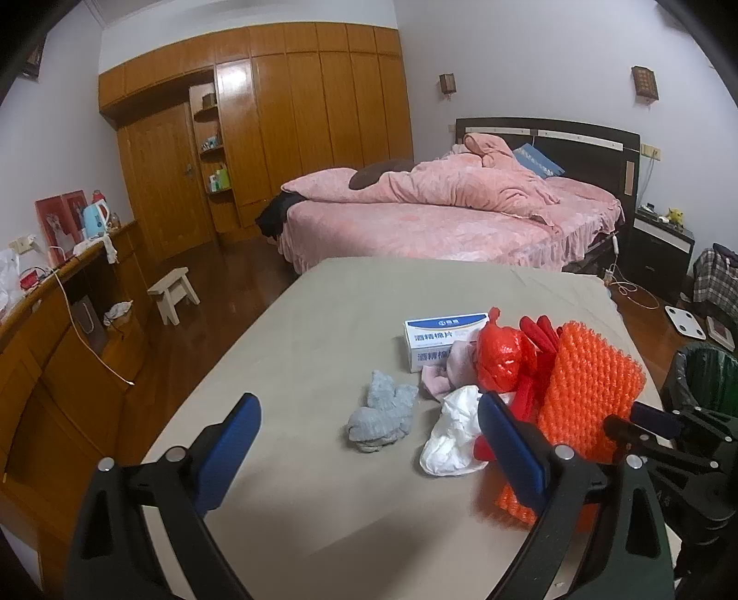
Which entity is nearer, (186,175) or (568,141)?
(568,141)

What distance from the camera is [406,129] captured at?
309.3 cm

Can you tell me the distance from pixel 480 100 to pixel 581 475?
317.8 cm

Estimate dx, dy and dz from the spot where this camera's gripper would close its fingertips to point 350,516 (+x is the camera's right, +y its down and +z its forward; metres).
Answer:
(-0.014, 0.120, 0.046)

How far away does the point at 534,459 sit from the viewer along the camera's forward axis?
0.213 ft

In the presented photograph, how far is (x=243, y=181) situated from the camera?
2.53 m

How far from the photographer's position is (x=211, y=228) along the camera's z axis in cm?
295.5

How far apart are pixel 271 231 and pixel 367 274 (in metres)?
1.51

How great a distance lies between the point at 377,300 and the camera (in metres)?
0.44

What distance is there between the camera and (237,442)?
84mm

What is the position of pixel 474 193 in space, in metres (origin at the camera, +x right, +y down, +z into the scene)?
(0.421, -0.480, 0.998)

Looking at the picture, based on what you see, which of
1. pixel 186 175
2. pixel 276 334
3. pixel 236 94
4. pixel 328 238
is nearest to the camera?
pixel 276 334

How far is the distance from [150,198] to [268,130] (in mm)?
1638

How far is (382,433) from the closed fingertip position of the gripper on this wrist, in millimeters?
94

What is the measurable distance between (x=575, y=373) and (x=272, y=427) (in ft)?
0.90

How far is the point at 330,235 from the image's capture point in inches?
41.34

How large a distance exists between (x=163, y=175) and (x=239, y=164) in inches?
42.33

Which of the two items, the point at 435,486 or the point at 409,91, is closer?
the point at 435,486

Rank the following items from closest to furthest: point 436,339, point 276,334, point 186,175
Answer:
point 436,339
point 276,334
point 186,175

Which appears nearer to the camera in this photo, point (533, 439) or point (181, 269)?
point (533, 439)

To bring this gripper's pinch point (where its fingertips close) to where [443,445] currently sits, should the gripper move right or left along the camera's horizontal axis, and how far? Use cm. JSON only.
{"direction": "right", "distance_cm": 5.8}

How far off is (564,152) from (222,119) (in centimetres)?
317.7

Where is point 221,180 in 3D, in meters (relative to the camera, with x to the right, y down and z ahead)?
(-1.593, -1.444, 2.498)

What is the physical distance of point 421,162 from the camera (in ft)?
4.01

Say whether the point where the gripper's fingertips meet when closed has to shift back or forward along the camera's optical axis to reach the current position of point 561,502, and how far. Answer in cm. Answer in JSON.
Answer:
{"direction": "back", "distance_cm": 8.6}

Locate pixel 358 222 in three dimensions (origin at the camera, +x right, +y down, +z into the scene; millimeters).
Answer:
(-38, -331, 982)

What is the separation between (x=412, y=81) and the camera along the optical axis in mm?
2670
